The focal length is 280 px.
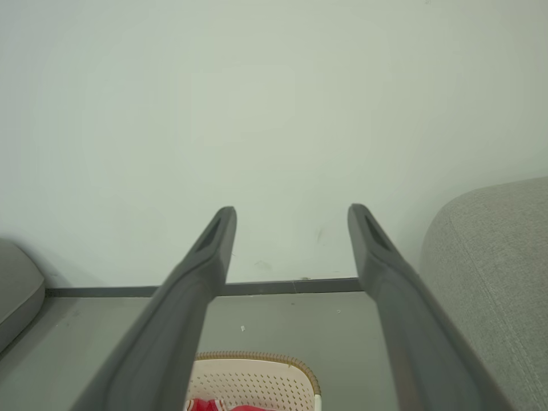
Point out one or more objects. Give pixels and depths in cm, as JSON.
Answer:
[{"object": "basket", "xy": [253, 377], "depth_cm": 50.2}]

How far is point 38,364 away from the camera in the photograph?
0.80 m

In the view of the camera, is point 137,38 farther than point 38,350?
No

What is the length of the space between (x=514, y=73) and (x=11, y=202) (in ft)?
4.12

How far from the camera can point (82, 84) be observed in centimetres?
58.6

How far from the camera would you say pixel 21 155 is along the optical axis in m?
0.74

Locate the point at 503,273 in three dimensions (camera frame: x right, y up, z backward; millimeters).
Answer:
(226, -67, -272)

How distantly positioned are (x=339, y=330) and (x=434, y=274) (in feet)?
1.07

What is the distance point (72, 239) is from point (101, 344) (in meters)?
0.33

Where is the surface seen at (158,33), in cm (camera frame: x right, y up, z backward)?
(-20.2, 30.3, -49.6)

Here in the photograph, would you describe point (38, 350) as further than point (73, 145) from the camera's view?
Yes

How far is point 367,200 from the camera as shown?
57.6 centimetres

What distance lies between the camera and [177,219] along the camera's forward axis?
28.67 inches

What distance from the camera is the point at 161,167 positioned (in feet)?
2.14

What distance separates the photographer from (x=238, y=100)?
0.53 metres

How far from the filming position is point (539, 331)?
0.22m

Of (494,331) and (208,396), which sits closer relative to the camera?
(494,331)

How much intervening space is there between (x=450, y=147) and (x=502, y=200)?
0.533 ft
